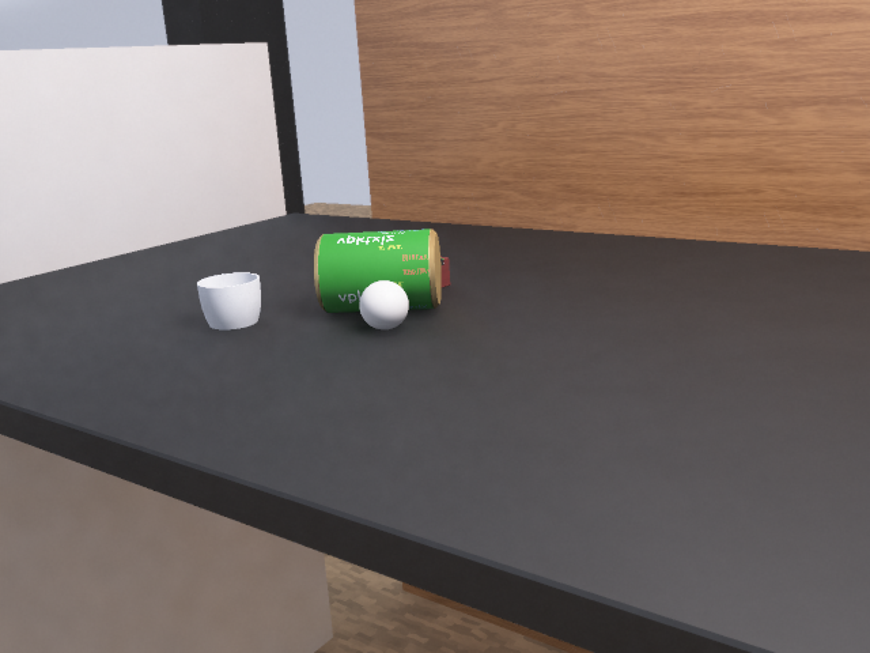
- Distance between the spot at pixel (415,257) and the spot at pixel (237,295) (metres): 0.163 m
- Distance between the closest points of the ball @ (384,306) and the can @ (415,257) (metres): 0.008 m
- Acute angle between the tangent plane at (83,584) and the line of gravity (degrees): 0°
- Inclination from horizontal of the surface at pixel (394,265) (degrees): 70°
